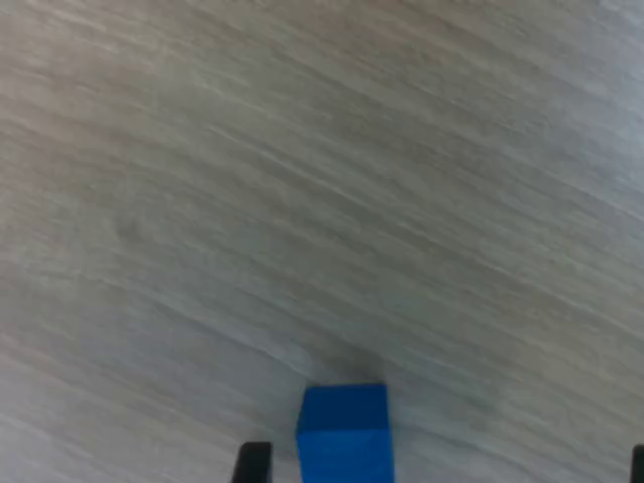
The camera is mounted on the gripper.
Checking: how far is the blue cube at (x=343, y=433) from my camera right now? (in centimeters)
16.6cm
